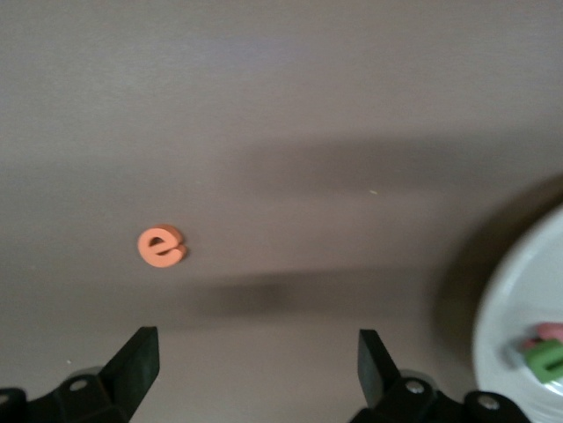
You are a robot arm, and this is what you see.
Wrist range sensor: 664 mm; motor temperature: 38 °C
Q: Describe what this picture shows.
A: A black two-fingered gripper is over a plain greyish surface with an orange letter on it, and a white round dish holding a green piece and a pinkish-red piece is partly in view at the right.
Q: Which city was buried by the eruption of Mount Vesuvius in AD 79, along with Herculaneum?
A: Pompeii was buried by that eruption.
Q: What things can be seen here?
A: An orange letter e, a white round dish, a green piece, a pinkish-red piece and two black gripper fingers.
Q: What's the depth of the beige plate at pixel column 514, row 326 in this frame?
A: I'd say 211 millimetres.
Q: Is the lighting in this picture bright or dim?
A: The lighting is fairly dim, with soft shadows across the surface.
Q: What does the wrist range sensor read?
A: The wrist range sensor reads 664 mm.
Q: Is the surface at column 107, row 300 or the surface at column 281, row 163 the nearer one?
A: The surface at column 281, row 163 is closest.
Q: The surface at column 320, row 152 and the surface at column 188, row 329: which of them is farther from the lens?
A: The surface at column 188, row 329 sits farther back.
